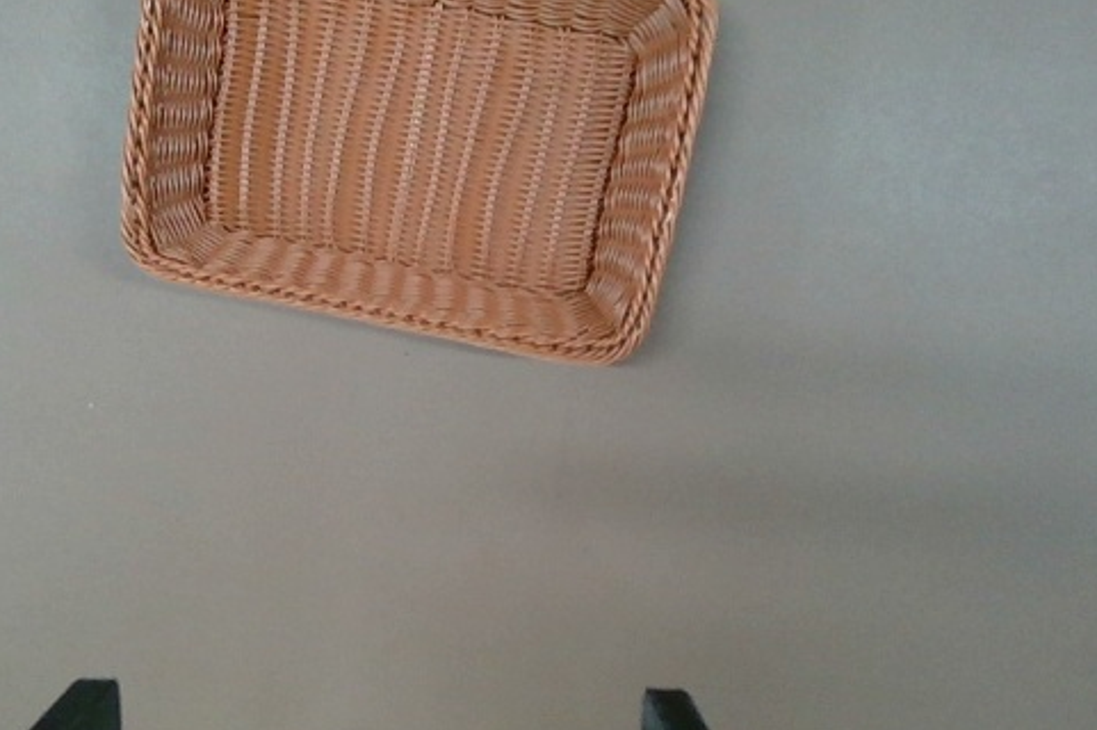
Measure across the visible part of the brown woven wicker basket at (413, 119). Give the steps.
Real span ≈ 33.9 cm
Edges: (138, 62), (683, 175)
Span in the image = √((683 − 138)² + (175 − 62)²) = 557 px
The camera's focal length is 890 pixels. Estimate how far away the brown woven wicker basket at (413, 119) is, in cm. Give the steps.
Depth = focal length × real span ÷ span in the image = 890 × 33.9 ÷ 557 = 54.2 cm
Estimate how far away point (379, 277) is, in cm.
60.0
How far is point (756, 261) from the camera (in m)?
0.607
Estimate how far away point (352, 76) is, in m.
0.588
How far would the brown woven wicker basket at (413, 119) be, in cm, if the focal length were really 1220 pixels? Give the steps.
Depth = focal length × real span ÷ span in the image = 1220 × 33.9 ÷ 557 = 74.3 cm
